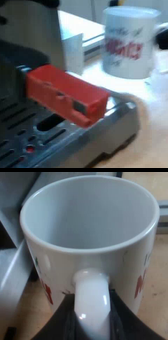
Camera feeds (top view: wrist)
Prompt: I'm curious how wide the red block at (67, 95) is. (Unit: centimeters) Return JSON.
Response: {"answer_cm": 2.3}

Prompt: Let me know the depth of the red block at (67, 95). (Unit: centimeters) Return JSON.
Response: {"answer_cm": 17.9}

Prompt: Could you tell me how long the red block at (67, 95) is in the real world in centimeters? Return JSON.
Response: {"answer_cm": 4.9}

